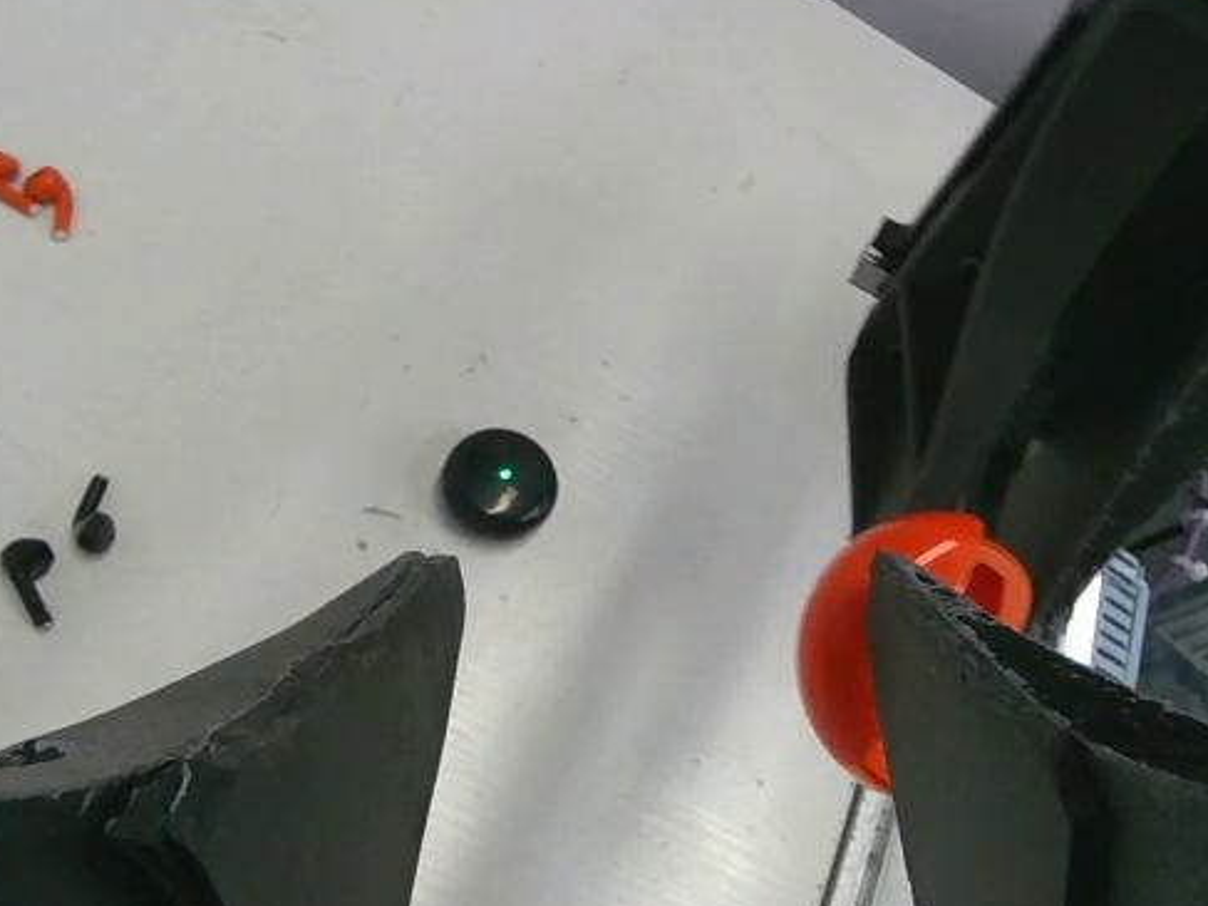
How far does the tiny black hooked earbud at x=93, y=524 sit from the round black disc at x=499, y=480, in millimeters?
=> Approx. 151 millimeters.
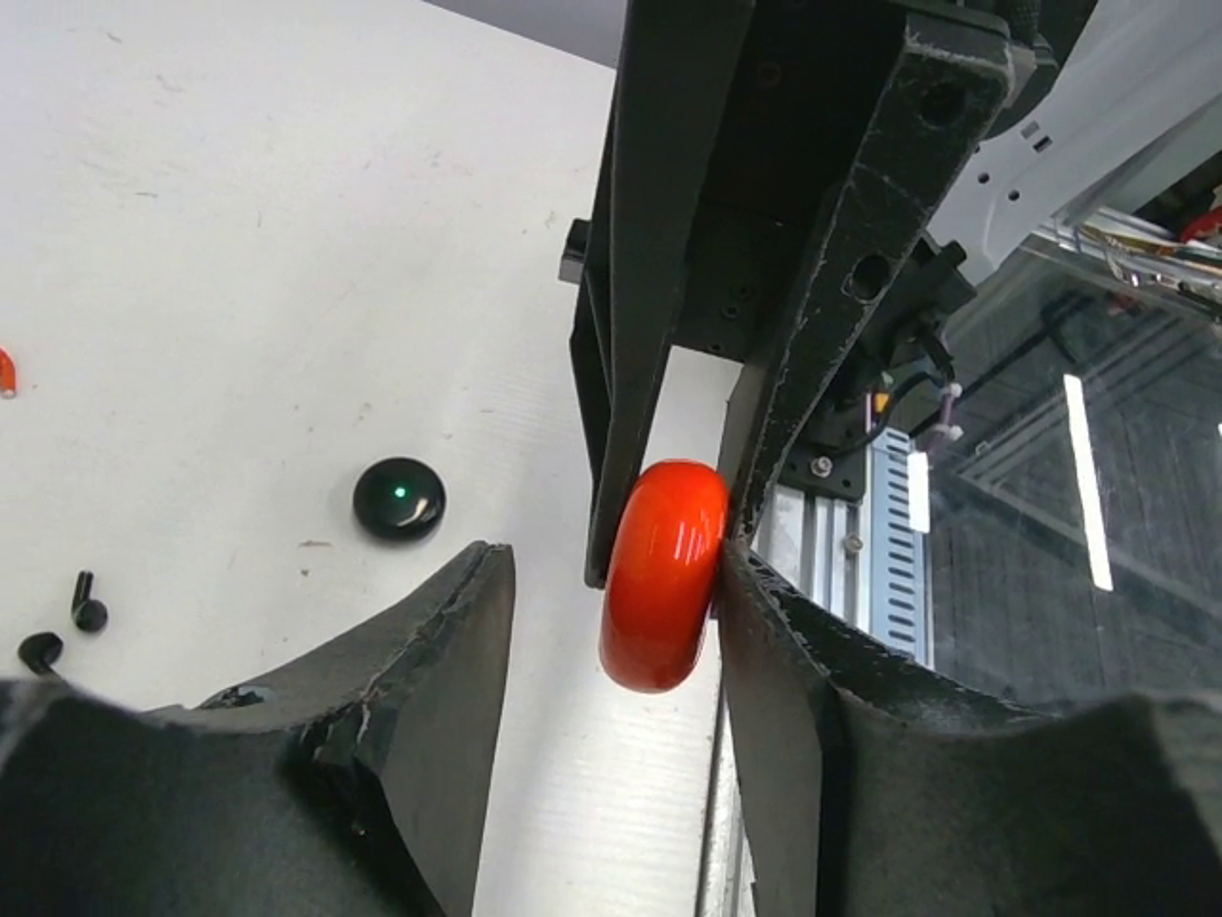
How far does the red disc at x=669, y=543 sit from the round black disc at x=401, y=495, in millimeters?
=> Approx. 286 millimeters.
